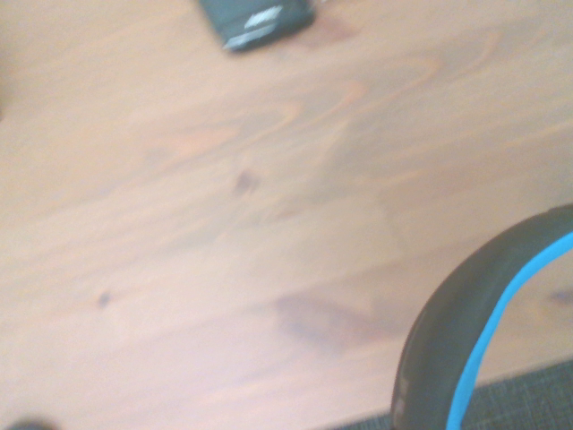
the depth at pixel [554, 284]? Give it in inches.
approximately 11.6in
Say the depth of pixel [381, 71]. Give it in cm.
approximately 31.9cm
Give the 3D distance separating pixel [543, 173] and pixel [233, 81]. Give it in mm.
approximately 189mm
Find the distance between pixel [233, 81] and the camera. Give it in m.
approximately 0.336m
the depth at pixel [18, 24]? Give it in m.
approximately 0.371m
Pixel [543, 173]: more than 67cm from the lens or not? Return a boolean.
false
